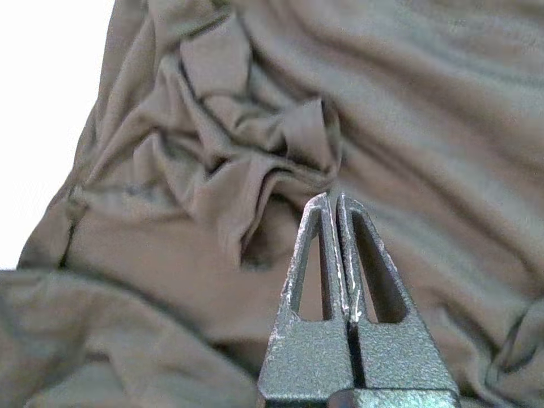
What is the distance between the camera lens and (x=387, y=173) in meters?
0.187

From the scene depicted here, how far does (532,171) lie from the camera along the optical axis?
0.160 m

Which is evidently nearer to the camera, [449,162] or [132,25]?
[449,162]

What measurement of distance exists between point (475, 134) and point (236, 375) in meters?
0.193

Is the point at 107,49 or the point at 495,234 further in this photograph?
the point at 107,49

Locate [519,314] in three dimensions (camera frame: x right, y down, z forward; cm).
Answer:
(12.3, 5.5, 17.0)

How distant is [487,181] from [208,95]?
0.155m

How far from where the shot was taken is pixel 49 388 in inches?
11.24

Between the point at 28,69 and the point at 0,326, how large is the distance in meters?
0.193

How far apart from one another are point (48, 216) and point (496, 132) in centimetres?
30.3

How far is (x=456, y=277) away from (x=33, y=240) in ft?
0.984

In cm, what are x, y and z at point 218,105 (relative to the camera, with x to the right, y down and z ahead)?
(-2.9, -5.5, 20.8)

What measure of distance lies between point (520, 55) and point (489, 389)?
161 mm

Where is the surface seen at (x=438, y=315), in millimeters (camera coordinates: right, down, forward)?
(86, 58, 180)

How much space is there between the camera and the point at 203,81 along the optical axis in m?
0.210

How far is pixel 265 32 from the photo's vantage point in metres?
0.208

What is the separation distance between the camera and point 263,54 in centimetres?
20.9

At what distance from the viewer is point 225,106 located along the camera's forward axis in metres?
0.206

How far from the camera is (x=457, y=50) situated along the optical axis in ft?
0.541

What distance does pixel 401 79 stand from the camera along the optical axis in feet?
0.575

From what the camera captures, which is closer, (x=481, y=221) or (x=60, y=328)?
(x=481, y=221)
